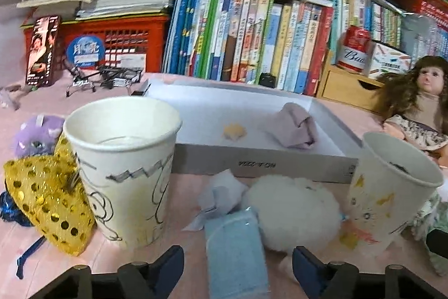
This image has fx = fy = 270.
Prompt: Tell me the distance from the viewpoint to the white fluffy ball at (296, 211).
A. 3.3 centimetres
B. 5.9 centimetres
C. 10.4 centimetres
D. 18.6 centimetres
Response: D. 18.6 centimetres

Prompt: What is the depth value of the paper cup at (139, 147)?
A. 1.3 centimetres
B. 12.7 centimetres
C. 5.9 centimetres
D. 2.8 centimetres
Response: B. 12.7 centimetres

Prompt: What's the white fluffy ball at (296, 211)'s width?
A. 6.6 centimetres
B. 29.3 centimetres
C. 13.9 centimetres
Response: A. 6.6 centimetres

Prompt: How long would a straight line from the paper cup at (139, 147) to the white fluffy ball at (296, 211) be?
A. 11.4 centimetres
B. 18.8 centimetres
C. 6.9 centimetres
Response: A. 11.4 centimetres

